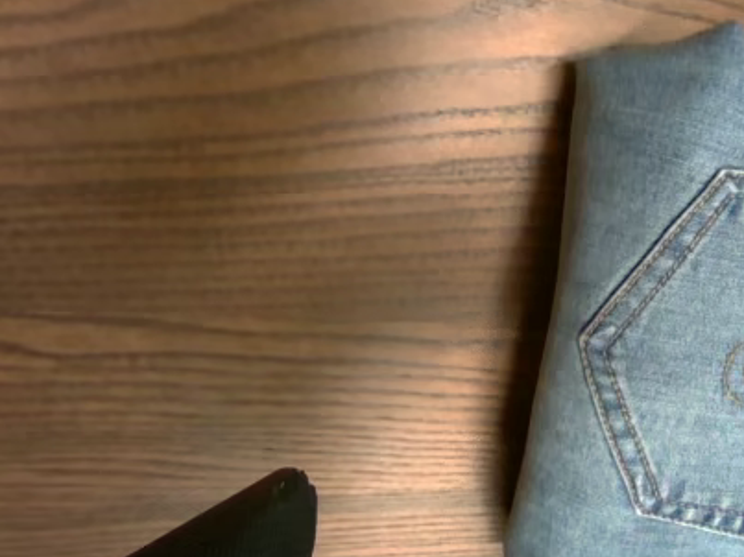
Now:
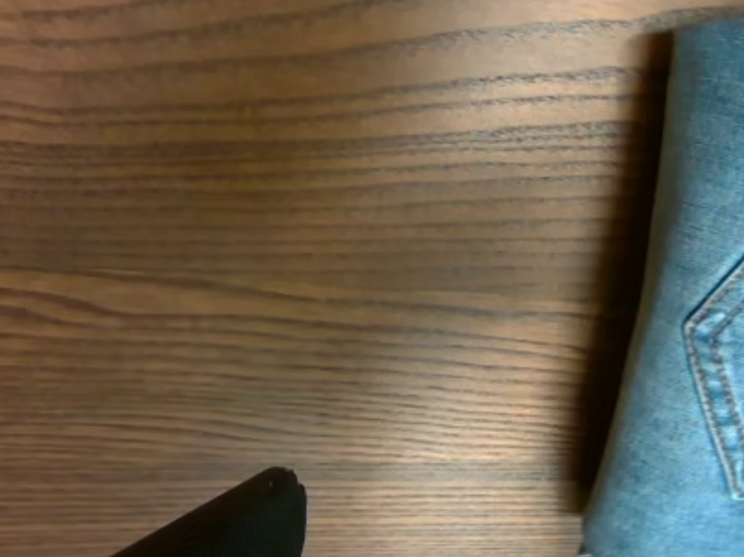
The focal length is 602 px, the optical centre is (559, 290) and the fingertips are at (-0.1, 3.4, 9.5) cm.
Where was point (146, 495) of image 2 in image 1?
[80, 540]
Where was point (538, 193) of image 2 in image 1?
[480, 223]
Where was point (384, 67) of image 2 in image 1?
[324, 103]
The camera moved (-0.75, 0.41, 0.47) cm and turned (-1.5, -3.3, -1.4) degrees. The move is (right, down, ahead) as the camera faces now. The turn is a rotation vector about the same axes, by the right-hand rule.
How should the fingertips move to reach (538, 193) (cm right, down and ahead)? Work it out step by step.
In image 1: (480, 223)
Lens distortion: small
With the camera's turn undone = (480, 223) rotated by (1.5, 3.3, 1.4) degrees = (517, 206)
Disparity in x = 517 - 538 = -21 px
Pixels from centre = 517 - 559 = -42 px
Depth = (focal length * move right - pixels from centre * move ahead) / disparity = (602 * (-0.75) - (-42) * 0.47) / (-21) = (-451.5 - (-19.74)) / (-21) = -431.76 / (-21) = 20.6 cm
Right of the camera = (x - centre x) * depth / focal length = (538 - 559) * 20.6 / 602 = -0.7 cm
Down from the camera = (y - centre y) * depth / focal length = (193 - 290) * 20.6 / 602 = -3.3 cm
Offset = (right, down, depth) - fingertips = (-0.7, -3.3, 20.6) - (-0.1, 3.4, 9.5) = (-0.6, -6.7, 11.1) cm
Between the fingers? no
